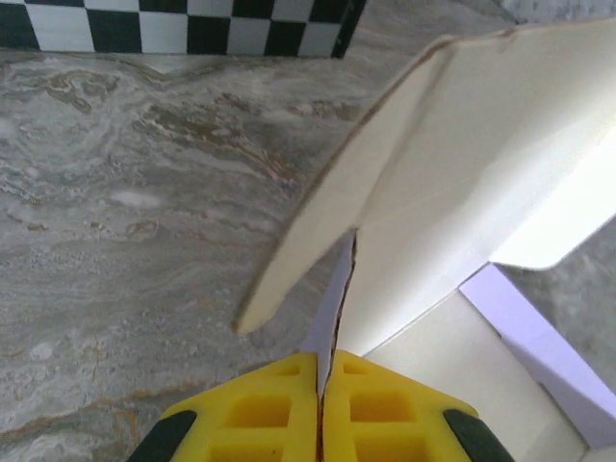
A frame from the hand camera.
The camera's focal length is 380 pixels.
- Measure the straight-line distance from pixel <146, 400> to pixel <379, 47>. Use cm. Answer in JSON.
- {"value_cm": 45.8}
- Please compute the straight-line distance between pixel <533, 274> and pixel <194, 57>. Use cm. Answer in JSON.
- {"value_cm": 39.0}
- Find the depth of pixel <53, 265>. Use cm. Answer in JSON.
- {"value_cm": 23.7}
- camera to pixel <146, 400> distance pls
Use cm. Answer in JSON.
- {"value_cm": 21.6}
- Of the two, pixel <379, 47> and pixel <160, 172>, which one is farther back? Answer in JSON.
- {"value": "pixel <379, 47>"}
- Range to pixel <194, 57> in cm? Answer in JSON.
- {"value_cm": 36.8}
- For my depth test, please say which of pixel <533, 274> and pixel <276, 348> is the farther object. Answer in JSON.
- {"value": "pixel <533, 274>"}
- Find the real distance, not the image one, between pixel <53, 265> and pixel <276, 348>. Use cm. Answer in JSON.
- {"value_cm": 15.2}
